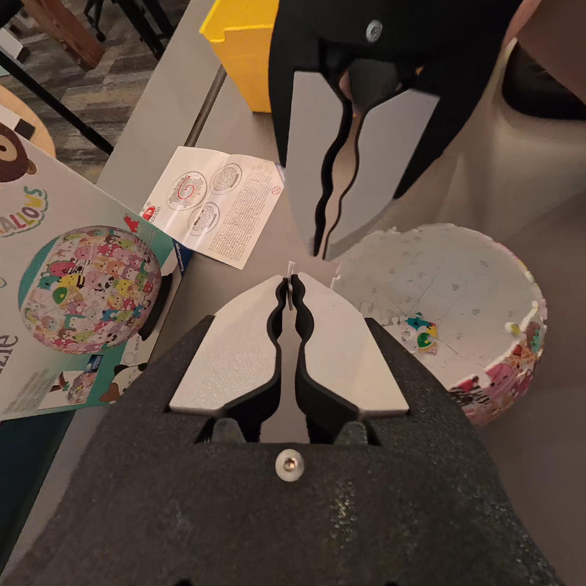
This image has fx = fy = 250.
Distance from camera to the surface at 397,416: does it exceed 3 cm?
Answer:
Yep.
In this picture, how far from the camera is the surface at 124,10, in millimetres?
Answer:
1281
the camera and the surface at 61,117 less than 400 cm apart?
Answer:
Yep.
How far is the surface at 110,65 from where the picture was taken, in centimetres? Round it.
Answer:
201
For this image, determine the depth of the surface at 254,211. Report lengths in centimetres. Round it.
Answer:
31
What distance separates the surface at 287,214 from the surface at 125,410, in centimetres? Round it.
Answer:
27
